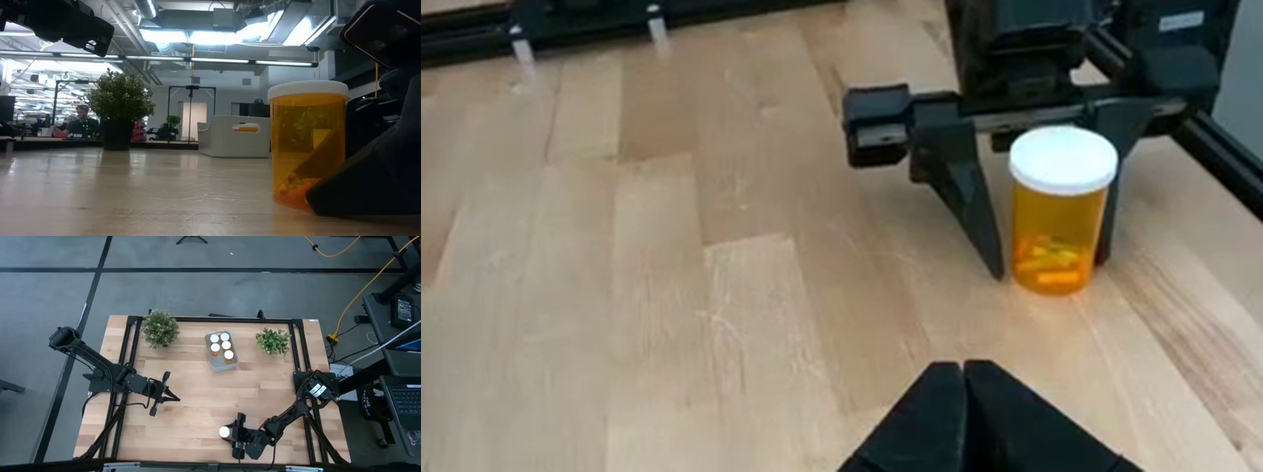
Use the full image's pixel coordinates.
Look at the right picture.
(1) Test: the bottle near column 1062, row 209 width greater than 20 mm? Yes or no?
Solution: yes
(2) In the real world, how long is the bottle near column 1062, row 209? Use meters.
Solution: That's around 0.075 m.
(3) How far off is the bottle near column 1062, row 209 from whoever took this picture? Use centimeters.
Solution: The depth is 32.4 cm.
